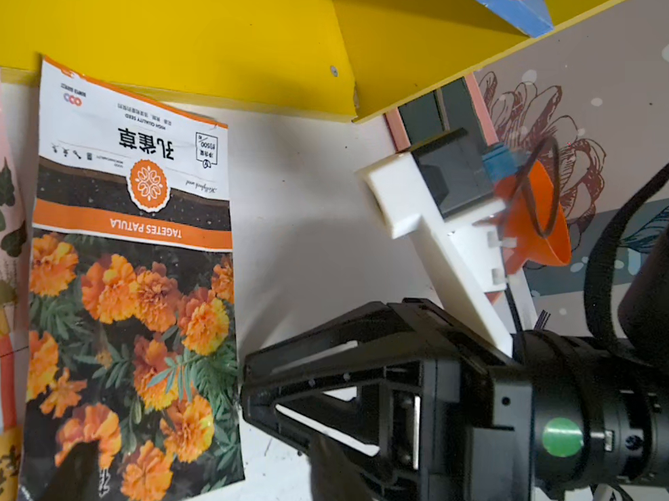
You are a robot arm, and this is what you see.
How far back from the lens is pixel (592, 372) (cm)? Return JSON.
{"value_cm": 23.1}
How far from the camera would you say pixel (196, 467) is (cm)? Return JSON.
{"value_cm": 20.6}
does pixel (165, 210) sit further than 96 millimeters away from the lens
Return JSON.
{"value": true}
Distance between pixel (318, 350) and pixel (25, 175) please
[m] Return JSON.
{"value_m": 0.157}
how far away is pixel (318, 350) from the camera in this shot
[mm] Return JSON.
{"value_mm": 239}
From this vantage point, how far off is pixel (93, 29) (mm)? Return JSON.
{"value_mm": 191}
